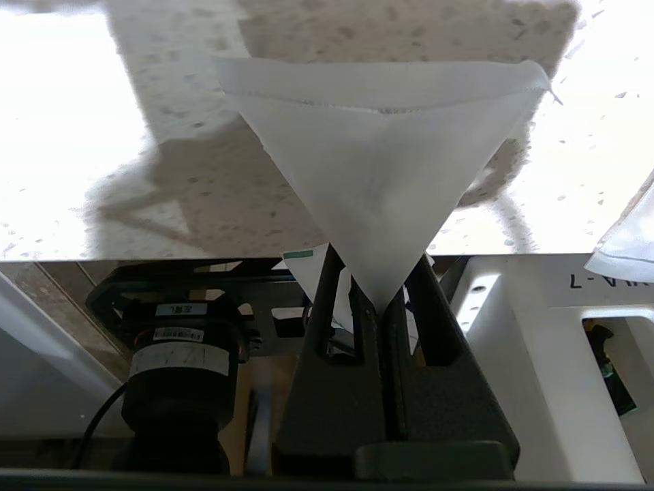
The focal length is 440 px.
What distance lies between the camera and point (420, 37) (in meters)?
0.114

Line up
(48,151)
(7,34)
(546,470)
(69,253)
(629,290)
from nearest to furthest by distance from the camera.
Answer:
(7,34) < (48,151) < (69,253) < (546,470) < (629,290)

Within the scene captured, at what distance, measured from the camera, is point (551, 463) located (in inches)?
11.07

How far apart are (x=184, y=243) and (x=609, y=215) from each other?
0.171 m

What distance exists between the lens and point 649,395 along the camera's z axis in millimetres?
328

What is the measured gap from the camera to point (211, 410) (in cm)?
33.7

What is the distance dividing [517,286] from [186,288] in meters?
0.257

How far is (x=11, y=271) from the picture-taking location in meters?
0.648

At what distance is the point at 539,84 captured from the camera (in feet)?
0.407

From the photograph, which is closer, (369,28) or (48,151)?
(369,28)

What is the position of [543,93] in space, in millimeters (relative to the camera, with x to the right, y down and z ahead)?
(62, -44, 127)

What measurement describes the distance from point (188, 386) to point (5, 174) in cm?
22.4

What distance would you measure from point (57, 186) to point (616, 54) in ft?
0.585

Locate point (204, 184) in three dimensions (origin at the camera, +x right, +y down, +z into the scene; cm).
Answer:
(-4.3, -2.1, 15.5)

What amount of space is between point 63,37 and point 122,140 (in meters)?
0.034

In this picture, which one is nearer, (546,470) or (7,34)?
(7,34)

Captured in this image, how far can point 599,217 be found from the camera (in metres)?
0.175

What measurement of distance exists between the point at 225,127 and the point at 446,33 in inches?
2.68

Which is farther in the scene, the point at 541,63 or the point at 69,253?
the point at 69,253

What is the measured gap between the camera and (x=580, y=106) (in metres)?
0.132

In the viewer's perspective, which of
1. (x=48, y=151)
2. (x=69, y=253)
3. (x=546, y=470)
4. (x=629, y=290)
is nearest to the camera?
(x=48, y=151)

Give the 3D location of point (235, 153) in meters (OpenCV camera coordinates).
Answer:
(-0.030, -0.030, 0.144)

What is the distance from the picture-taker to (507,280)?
33.8 cm
